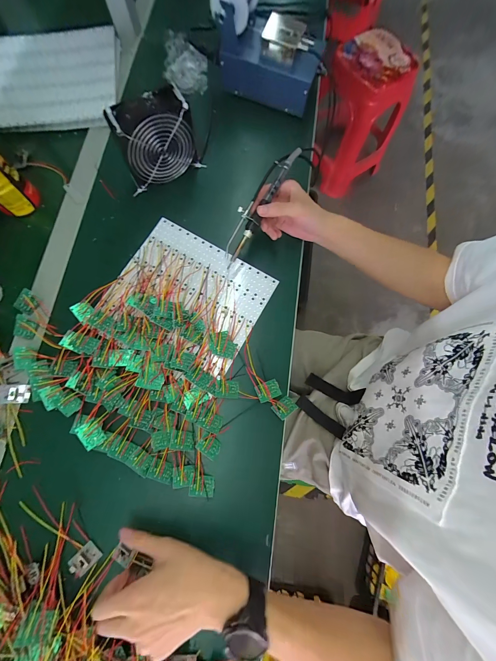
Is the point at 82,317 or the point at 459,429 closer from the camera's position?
the point at 459,429

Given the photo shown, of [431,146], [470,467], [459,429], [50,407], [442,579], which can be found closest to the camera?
[442,579]

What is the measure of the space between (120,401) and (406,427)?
39.0 centimetres

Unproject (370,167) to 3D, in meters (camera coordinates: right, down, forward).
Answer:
(0.685, -0.914, 1.450)

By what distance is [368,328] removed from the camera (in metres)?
1.263

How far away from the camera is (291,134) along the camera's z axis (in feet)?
2.031

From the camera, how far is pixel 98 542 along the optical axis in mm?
352

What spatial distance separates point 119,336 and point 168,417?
0.145 meters

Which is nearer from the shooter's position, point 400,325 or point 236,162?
point 236,162

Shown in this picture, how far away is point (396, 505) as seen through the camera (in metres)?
0.277

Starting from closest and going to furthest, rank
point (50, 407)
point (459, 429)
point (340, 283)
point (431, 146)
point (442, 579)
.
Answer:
point (442, 579) → point (459, 429) → point (50, 407) → point (340, 283) → point (431, 146)

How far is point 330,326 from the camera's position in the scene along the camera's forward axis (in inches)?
49.79

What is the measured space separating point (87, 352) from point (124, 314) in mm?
75

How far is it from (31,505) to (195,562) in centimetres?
24.3

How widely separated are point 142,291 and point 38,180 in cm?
32.5

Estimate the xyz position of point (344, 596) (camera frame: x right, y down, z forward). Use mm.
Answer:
(354, 976, 948)

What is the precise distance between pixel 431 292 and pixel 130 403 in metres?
0.526

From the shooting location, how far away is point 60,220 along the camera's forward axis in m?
0.469

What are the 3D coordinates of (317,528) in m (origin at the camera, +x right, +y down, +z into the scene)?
(0.275, 0.785, 1.023)

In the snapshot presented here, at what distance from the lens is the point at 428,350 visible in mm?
352

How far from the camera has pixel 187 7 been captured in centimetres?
53.2

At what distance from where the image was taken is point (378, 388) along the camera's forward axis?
16.08 inches

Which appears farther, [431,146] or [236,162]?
[431,146]
